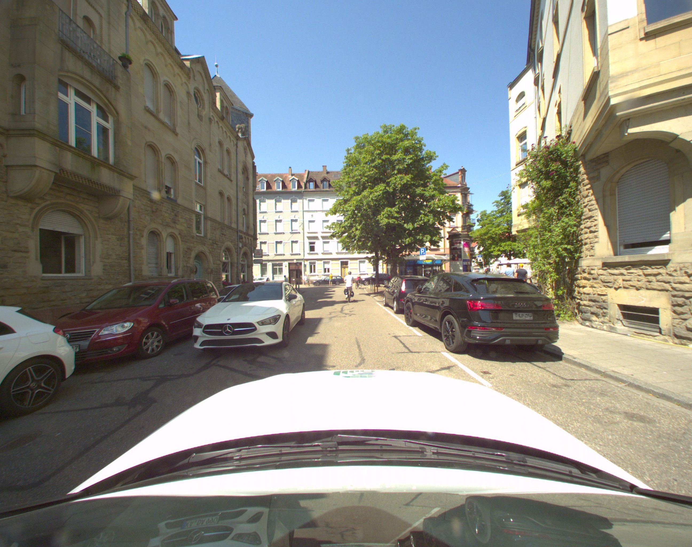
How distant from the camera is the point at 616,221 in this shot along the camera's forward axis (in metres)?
6.32

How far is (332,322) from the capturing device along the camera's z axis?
27.9 feet

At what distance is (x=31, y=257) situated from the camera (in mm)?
7153

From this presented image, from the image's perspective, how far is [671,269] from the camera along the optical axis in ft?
16.6

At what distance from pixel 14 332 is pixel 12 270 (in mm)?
5929

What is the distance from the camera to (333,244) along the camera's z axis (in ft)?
143

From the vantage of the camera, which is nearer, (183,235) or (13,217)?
(13,217)

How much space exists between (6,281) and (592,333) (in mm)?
14390

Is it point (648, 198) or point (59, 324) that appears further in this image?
point (648, 198)

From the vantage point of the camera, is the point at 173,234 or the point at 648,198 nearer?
the point at 648,198

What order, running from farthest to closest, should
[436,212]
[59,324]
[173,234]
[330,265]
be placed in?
[330,265], [436,212], [173,234], [59,324]

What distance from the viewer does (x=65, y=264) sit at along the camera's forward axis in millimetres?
10111

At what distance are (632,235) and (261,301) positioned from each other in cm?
864

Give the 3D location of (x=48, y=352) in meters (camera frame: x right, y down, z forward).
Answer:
(-4.00, 1.05, 3.43)

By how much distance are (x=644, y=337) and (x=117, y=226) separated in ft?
52.4

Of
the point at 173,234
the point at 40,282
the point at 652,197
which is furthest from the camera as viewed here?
the point at 173,234

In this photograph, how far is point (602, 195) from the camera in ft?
21.1

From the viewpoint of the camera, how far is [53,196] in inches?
304

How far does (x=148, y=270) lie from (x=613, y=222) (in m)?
16.2

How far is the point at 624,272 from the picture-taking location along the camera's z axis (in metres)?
5.90

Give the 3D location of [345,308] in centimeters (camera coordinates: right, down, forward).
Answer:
(-28, 173, 1229)

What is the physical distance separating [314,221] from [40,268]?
3752 centimetres

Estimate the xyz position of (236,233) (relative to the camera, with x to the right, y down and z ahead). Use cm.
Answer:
(-924, -308, 2089)
